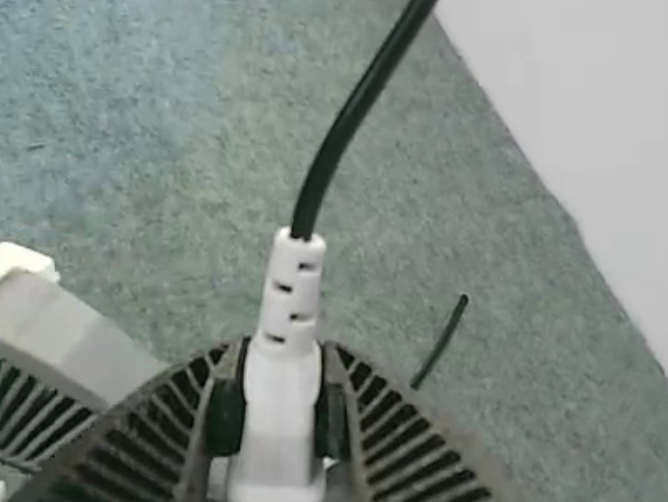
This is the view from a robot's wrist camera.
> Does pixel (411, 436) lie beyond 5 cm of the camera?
Yes.
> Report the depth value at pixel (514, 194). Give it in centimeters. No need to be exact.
61
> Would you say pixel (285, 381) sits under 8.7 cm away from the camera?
No.
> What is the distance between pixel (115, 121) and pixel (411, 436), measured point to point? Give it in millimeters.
442
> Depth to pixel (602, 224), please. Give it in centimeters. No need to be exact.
59
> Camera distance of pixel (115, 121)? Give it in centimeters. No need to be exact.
50
